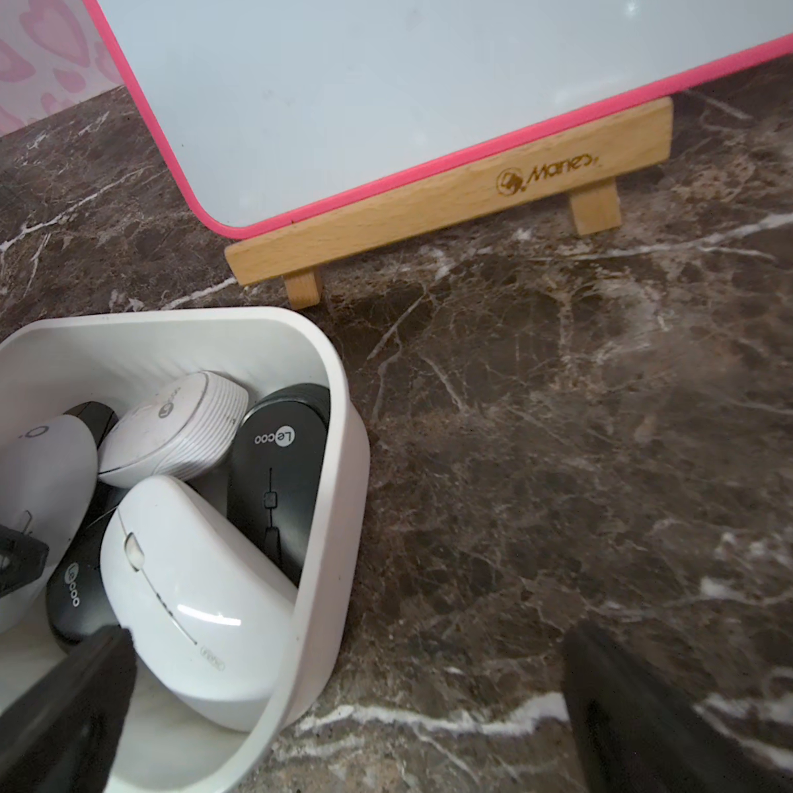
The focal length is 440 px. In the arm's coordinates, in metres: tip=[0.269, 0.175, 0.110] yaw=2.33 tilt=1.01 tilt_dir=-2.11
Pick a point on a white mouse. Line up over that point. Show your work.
White mouse: at (201, 599)
Where the gripper would land: (440, 652)
Offset right in the picture ~ -0.078 m
Offset up in the picture ~ 0.016 m
Picture right, in the arm's axes = (cos(yaw), sin(yaw)) = (cos(2.33), sin(2.33)) = (-0.688, 0.725)
Picture up, in the arm's axes = (-sin(yaw), cos(yaw)) = (-0.725, -0.688)
Move = offset right * picture right + offset up * picture up = -0.078 * (-0.688, 0.725) + 0.016 * (-0.725, -0.688) = (0.042, -0.068) m
New position = tip + move = (0.269, 0.175) + (0.042, -0.068) = (0.311, 0.107) m
Length of the move = sqrt(0.042**2 + (-0.068)**2) = 0.080 m
Lined up before the move (within 0.02 m)? 0.080 >= 0.02, so no
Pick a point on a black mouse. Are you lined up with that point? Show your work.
Black mouse: at (281, 439)
Where the gripper would land: (440, 652)
Offset right in the picture ~ -0.057 m
Offset up in the picture ~ 0.078 m
Picture right, in the arm's axes = (cos(yaw), sin(yaw)) = (cos(2.33), sin(2.33)) = (-0.688, 0.725)
Picture up, in the arm's axes = (-sin(yaw), cos(yaw)) = (-0.725, -0.688)
Move = offset right * picture right + offset up * picture up = -0.057 * (-0.688, 0.725) + 0.078 * (-0.725, -0.688) = (-0.017, -0.095) m
New position = tip + move = (0.269, 0.175) + (-0.017, -0.095) = (0.252, 0.080) m
Length of the move = sqrt((-0.017)**2 + (-0.095)**2) = 0.097 m
Lined up (within 0.02 m)? 0.097 >= 0.02, so no
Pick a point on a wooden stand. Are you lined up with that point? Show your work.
Wooden stand: at (576, 160)
Where the gripper would land: (440, 652)
Offset right in the picture ~ 0.081 m
Offset up in the picture ~ 0.158 m
Picture right, in the arm's axes = (cos(yaw), sin(yaw)) = (cos(2.33), sin(2.33)) = (-0.688, 0.725)
Picture up, in the arm's axes = (-sin(yaw), cos(yaw)) = (-0.725, -0.688)
Move = offset right * picture right + offset up * picture up = 0.081 * (-0.688, 0.725) + 0.158 * (-0.725, -0.688) = (-0.170, -0.050) m
New position = tip + move = (0.269, 0.175) + (-0.170, -0.050) = (0.099, 0.125) m
Length of the move = sqrt((-0.170)**2 + (-0.050)**2) = 0.177 m
Lined up (within 0.02 m)? 0.177 >= 0.02, so no
